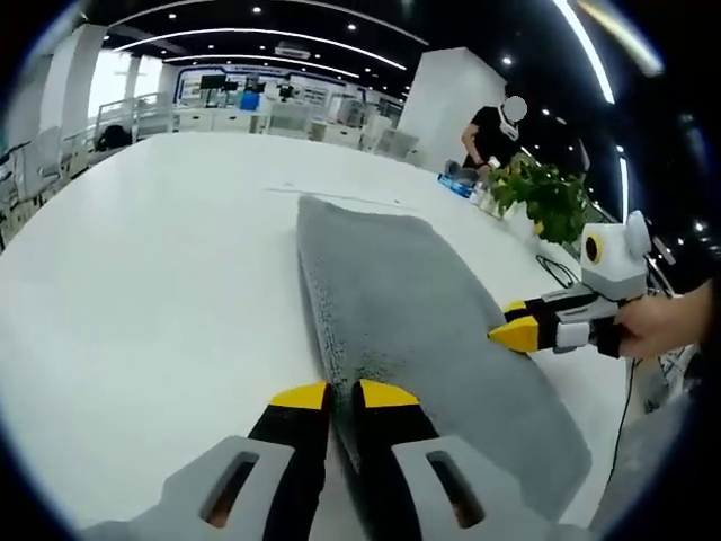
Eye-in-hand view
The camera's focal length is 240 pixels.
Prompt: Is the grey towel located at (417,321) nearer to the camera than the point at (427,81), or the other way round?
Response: grey towel located at (417,321)

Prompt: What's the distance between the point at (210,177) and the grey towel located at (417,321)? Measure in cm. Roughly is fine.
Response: 36

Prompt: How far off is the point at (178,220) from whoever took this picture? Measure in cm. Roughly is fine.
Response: 20

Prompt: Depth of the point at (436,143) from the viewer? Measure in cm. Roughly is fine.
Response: 261

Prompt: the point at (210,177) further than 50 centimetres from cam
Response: no

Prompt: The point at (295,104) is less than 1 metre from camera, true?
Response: no

